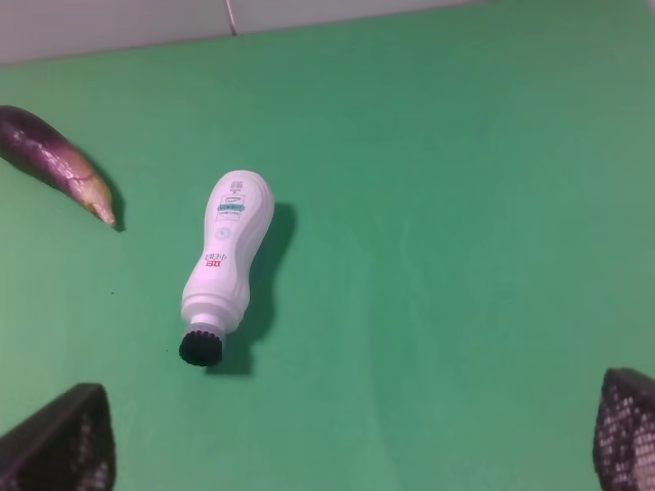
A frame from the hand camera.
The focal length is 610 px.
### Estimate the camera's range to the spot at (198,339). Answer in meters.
0.38

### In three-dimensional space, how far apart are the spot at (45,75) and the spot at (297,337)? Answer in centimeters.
39

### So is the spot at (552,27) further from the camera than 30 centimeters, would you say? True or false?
True.

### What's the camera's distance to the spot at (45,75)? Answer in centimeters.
61

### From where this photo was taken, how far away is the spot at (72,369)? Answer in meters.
0.41

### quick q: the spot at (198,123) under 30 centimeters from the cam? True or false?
False.

